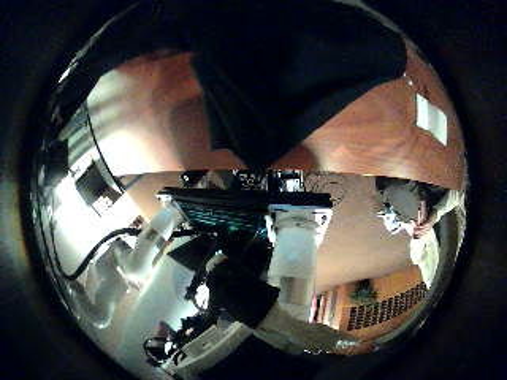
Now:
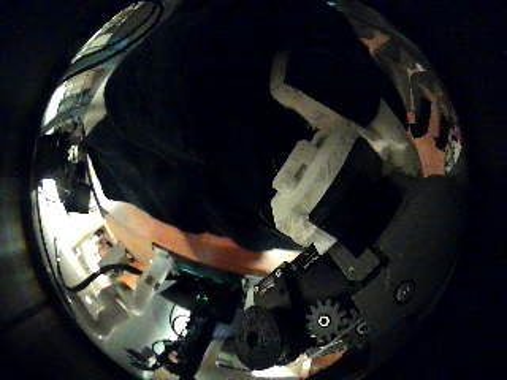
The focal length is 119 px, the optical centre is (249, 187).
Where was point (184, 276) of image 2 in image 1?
[199, 230]
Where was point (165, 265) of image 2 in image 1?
[171, 215]
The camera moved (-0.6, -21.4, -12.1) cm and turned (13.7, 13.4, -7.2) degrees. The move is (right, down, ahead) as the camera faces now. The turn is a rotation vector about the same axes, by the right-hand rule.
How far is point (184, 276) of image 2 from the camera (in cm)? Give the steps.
Same point in image 1: (199, 230)
Lens distortion: too large to triangulate
Depth by eye ≈ 48.4 cm
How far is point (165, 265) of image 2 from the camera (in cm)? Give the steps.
Same point in image 1: (171, 215)
Lens distortion: too large to triangulate
Depth by eye ≈ 40.3 cm
